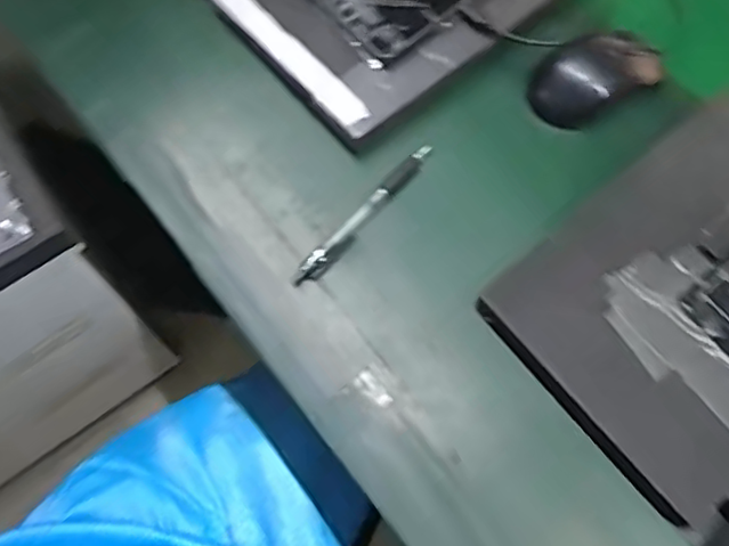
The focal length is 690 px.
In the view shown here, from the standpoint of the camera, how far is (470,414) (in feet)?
1.493

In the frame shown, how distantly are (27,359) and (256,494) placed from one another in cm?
38.8

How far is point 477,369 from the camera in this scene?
0.461m

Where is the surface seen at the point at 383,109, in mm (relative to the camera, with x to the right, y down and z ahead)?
(15, -121, 503)

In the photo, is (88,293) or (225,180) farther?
(88,293)

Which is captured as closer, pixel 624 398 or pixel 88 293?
pixel 624 398

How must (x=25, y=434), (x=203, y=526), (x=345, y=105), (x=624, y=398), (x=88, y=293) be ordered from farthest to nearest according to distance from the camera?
(x=25, y=434)
(x=88, y=293)
(x=203, y=526)
(x=345, y=105)
(x=624, y=398)

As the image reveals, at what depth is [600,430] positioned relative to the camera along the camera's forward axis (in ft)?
1.413

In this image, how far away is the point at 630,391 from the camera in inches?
16.98

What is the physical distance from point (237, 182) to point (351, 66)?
12.2 centimetres

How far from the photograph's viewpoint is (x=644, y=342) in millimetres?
438

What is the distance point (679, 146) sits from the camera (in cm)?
48.9

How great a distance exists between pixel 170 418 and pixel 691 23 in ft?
1.893

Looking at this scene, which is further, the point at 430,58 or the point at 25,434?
the point at 25,434

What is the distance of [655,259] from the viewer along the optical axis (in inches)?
18.00

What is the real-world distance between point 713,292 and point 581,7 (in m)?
0.258

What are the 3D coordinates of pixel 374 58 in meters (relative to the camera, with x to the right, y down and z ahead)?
(0.008, -0.161, 0.508)

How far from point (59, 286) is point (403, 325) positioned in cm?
47.6

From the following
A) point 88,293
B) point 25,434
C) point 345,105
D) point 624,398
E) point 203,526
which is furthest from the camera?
point 25,434

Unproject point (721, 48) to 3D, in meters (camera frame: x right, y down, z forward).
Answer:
(0.299, -0.188, 0.549)

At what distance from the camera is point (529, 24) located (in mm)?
541

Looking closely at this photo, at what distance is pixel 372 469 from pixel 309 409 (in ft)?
0.179

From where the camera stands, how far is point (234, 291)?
48.4cm
